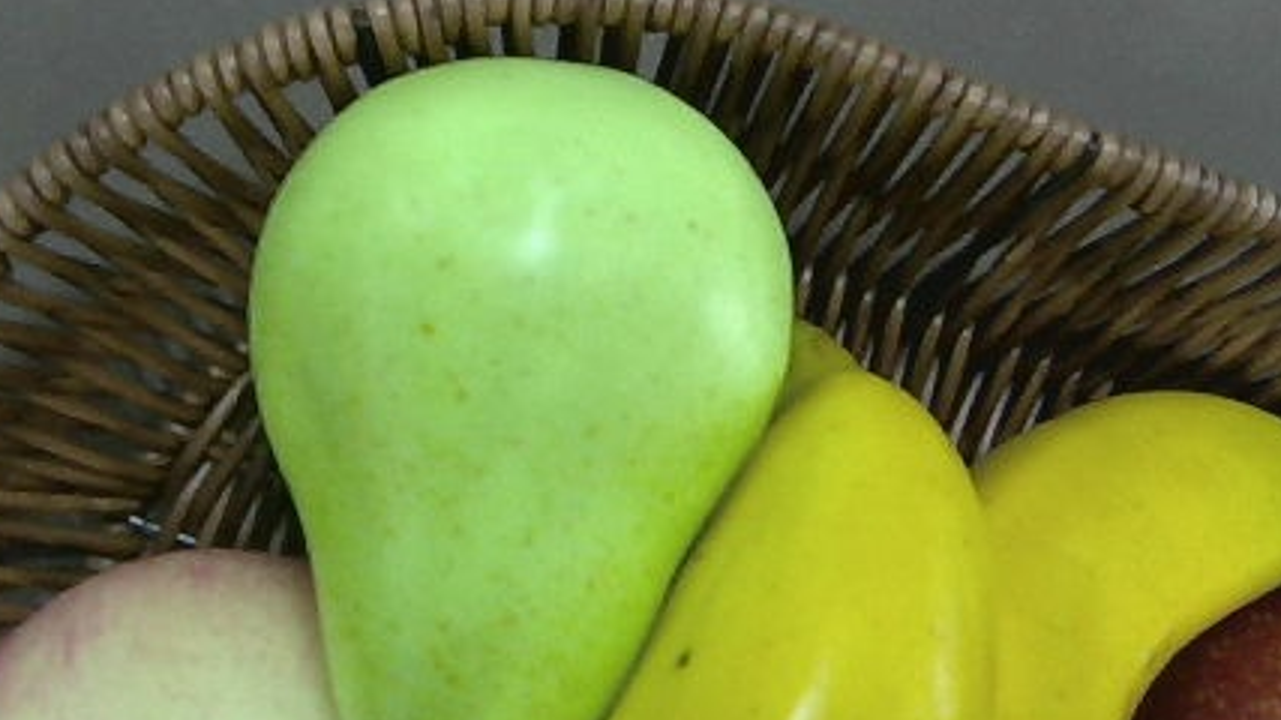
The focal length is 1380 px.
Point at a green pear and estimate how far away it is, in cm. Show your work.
Location: (523, 268)
Edges: (330, 657), (646, 81)
Size in pixels = sqrt((646 - 330)**2 + (657 - 81)**2) = 657 px
Actual size ~ 7.8 cm
Depth = focal length * actual size / size in pixels = 1380 * 7.8 / 657 = 16.4 cm
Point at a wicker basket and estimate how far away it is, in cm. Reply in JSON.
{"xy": [43, 421], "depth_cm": 20.7}
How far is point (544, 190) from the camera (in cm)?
15.6
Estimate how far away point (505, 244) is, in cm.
15.4
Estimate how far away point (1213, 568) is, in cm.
17.9
